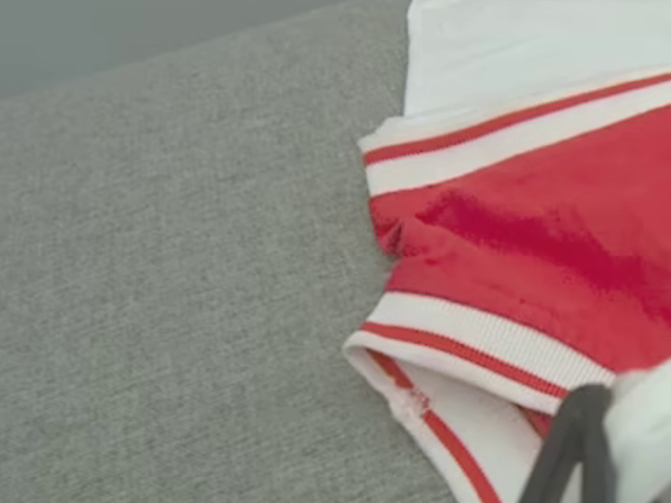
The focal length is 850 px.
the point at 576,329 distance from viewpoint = 0.185 m
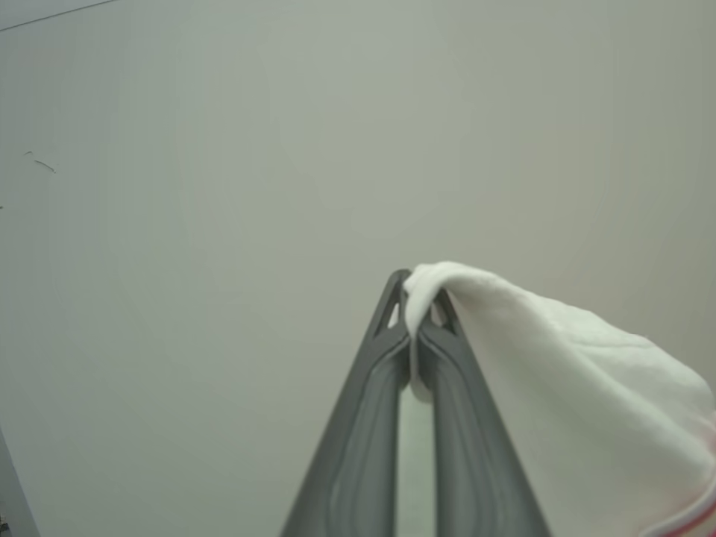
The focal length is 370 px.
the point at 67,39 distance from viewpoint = 0.419 m
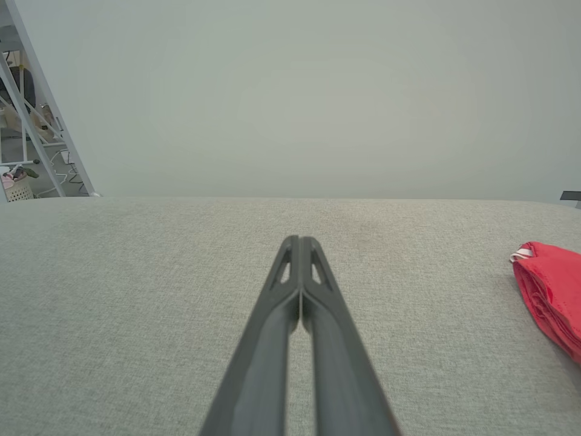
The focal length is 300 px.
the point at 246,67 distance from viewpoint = 0.573 m
